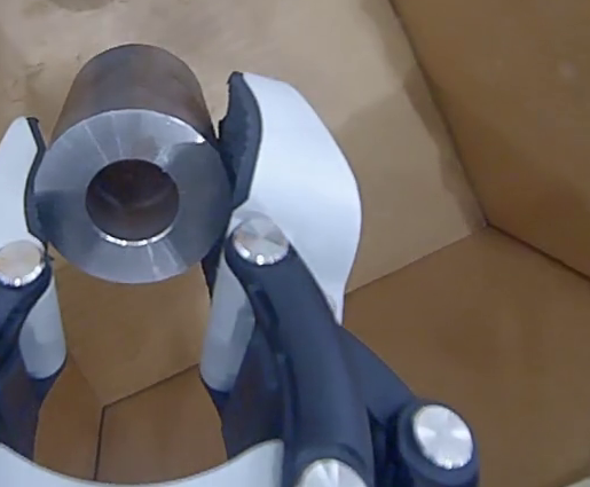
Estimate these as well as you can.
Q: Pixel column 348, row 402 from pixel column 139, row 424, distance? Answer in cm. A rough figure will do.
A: about 22cm
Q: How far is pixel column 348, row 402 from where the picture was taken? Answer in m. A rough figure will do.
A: about 0.08m
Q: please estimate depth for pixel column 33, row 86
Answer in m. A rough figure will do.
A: about 0.22m
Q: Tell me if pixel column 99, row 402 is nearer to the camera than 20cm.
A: no
